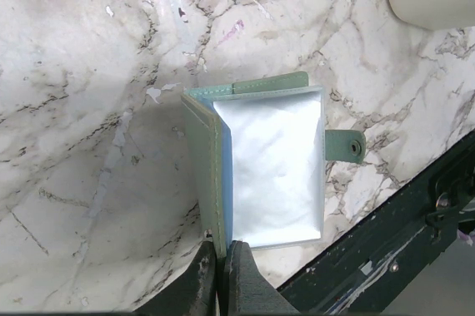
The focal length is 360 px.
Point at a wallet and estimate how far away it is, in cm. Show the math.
Pixel: (262, 143)
Edge pixels: (265, 78), (294, 244)
Apparent span = √((294 − 265)² + (244 − 78)²) = 169 px
Real span ≈ 9.6 cm
Depth = focal length × real span ÷ apparent span = 360 × 9.6 ÷ 169 = 20.4 cm
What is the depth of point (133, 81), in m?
0.190
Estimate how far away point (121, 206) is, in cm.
20.3
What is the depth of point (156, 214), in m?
0.216
